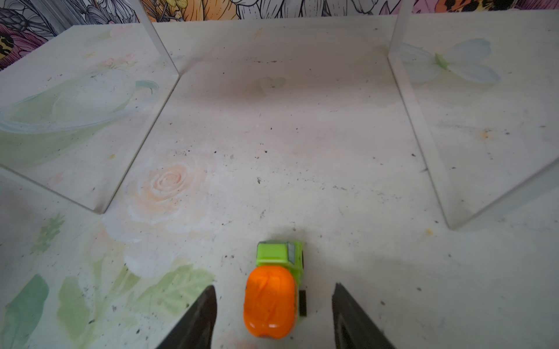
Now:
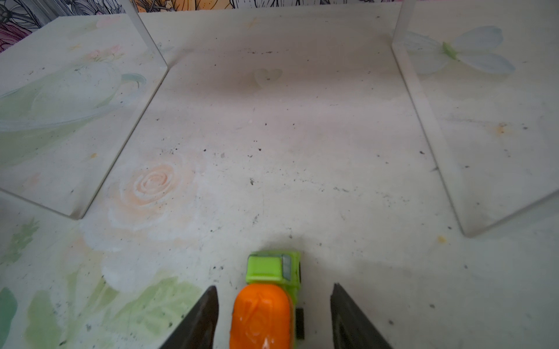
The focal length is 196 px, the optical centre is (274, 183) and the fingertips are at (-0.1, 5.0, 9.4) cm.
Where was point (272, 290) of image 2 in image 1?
[279, 270]
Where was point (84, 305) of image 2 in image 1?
[109, 289]
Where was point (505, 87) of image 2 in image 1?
[491, 95]
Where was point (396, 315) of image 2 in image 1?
[387, 297]
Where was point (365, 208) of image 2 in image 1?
[361, 204]
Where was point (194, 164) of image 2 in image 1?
[206, 164]
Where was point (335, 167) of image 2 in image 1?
[335, 168]
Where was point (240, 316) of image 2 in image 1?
[252, 292]
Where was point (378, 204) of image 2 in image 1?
[373, 201]
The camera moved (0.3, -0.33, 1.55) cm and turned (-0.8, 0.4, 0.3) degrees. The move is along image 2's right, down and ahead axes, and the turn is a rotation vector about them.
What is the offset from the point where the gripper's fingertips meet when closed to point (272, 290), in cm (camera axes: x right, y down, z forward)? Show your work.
Same point in image 1: (279, 270)
Lens distortion: small
With the camera's turn undone = (279, 270) rotated by (0.8, -0.4, -0.3) degrees = (278, 267)
Parallax in y = 267 - 290 = -23 px
Pixels from centre = 267 - 183 = 84 px
Depth = (focal length * move down - pixels from centre * move ahead) / parallax = (196 * (-0.33) - 84 * 1.55) / (-23) = (-64.68 - 130.2) / (-23) = -194.88 / (-23) = 8.5 cm
Right of the camera ≈ -0.1 cm
Down from the camera ≈ 4.3 cm
From the fingertips = (right, down, depth) - fingertips = (-0.1, 4.3, 8.5) - (-0.1, 5.0, 9.4) = (0.0, -0.7, -0.9) cm
Is that point where the fingertips would close? maybe
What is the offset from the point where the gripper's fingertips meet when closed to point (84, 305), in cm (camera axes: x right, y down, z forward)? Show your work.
Same point in image 1: (109, 289)
Lens distortion: small
With the camera's turn undone = (109, 289) rotated by (0.8, -0.4, -0.3) degrees = (108, 287)
Parallax in x = 108 - 84 = 24 px
Pixels from centre = 108 - 274 = -166 px
Depth = (focal length * move right - pixels from centre * move ahead) / parallax = (196 * 0.3 - (-166) * 1.55) / 24 = (58.8 - (-257.3)) / 24 = 316.1 / 24 = 13.2 cm
Right of the camera ≈ -12.9 cm
Down from the camera ≈ 7.6 cm
From the fingertips = (right, down, depth) - fingertips = (-12.9, 7.6, 13.2) - (-0.1, 5.0, 9.4) = (-12.8, 2.6, 3.8) cm
Is that point where the fingertips would close? no
